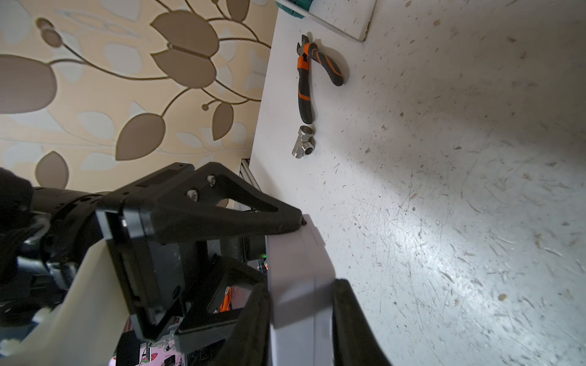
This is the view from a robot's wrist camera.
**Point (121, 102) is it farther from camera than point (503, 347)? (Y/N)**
Y

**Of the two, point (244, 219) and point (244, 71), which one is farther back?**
point (244, 71)

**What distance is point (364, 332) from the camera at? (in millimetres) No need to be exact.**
around 62 mm

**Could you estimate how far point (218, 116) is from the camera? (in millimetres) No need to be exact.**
around 599 mm

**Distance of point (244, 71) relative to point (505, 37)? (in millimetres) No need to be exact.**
around 554 mm

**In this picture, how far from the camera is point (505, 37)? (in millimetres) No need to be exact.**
around 149 mm

